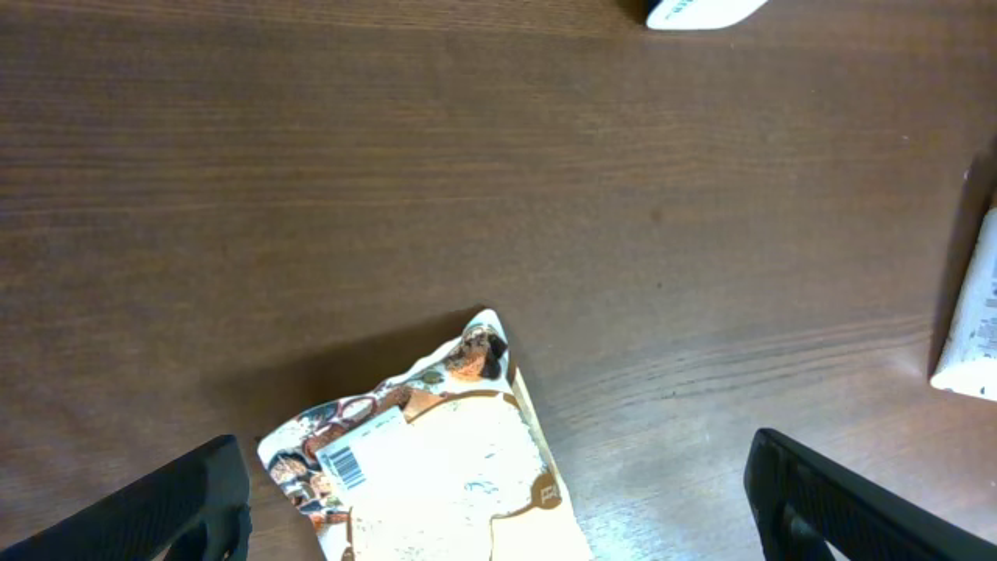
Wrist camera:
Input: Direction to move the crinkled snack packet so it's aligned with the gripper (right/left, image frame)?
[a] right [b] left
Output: a
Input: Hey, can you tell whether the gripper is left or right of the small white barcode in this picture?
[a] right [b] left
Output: a
